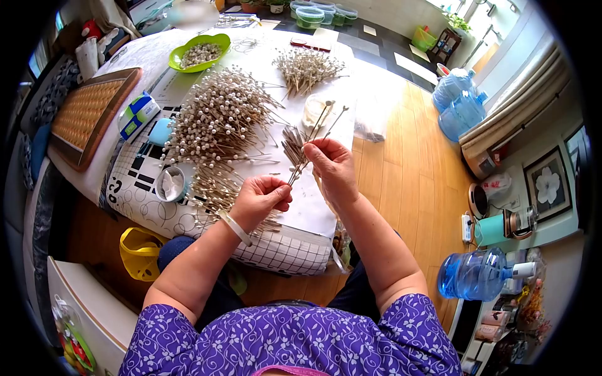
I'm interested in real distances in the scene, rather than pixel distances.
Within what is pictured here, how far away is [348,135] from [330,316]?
0.44 metres

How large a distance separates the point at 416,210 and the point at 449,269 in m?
0.39

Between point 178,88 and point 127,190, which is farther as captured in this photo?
point 178,88

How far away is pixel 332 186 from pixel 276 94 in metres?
0.36

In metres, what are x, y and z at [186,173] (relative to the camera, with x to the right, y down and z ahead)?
(-0.264, -0.028, 0.403)

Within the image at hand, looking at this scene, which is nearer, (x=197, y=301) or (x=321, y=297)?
(x=197, y=301)

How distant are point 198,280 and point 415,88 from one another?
5.939 ft

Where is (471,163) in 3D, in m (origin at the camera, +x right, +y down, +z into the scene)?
(1.251, -0.153, 0.949)

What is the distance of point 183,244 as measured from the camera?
31.7cm

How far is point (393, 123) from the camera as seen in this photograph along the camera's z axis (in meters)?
1.05

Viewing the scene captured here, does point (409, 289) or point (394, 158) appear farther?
point (394, 158)

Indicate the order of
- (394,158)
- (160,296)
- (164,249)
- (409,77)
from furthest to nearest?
(409,77)
(394,158)
(164,249)
(160,296)

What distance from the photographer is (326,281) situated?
725 millimetres

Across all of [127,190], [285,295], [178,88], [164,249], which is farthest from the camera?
[285,295]

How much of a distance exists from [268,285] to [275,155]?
21.58 inches

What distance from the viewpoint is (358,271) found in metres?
0.39

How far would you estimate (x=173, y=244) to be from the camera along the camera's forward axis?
1.025 ft

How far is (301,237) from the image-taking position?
1.307 ft

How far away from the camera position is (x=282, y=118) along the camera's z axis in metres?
0.48

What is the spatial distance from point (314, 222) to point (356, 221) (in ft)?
0.45

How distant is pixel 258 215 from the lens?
0.29 metres

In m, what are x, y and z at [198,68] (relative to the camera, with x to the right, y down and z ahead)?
(-0.334, -0.393, 0.496)

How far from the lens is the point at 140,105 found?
388mm
